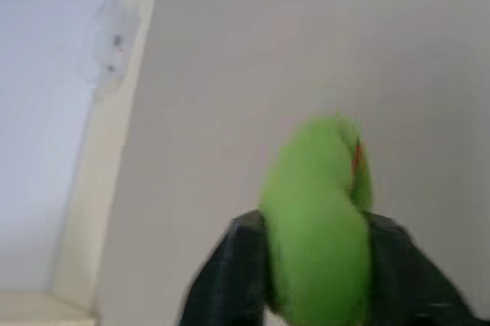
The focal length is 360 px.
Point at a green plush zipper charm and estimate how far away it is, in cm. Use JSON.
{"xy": [316, 194], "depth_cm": 7.8}
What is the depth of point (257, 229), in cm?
7.9
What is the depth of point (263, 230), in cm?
8.0
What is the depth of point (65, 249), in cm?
47.5
